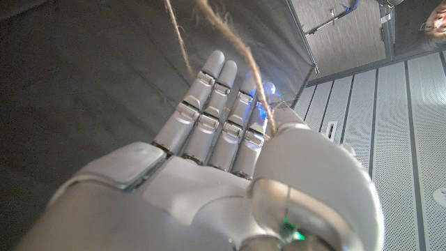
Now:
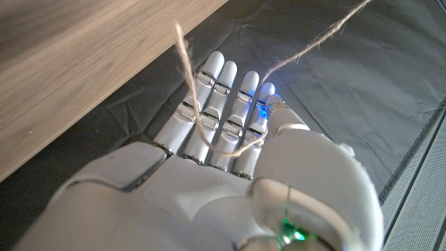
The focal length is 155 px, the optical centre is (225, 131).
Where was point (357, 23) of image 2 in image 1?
[239, 18]
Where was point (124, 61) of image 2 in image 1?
out of view
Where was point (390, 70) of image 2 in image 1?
[264, 64]
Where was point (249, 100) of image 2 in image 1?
moved
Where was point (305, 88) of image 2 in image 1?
[190, 68]
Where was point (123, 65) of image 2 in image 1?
out of view
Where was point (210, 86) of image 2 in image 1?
moved
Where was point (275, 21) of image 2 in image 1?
out of view
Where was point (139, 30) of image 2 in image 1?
out of view
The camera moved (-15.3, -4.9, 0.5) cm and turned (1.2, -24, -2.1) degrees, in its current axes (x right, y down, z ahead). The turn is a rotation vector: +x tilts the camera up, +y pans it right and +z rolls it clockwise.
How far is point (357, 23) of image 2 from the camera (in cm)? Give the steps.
Same point in image 1: (239, 18)
Lens distortion: small, but non-square pixels can throw off triangulation
Estimated depth ≈ 57.6 cm
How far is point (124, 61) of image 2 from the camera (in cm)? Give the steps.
Same point in image 1: out of view, so can't triangulate
Estimated depth ≈ 31.4 cm
